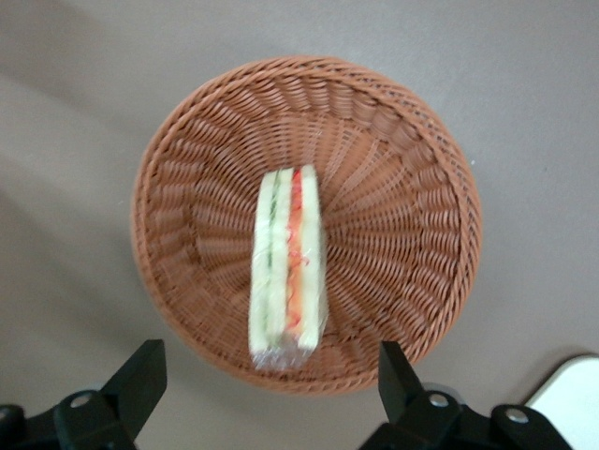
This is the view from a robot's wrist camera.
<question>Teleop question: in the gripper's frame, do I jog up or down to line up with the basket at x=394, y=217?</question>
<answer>up</answer>
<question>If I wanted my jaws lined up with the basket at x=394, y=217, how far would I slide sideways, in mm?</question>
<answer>96 millimeters to the right</answer>
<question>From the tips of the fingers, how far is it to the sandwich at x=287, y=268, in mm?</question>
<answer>roughly 107 millimeters</answer>
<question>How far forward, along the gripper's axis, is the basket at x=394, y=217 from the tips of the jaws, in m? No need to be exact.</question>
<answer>roughly 0.17 meters</answer>
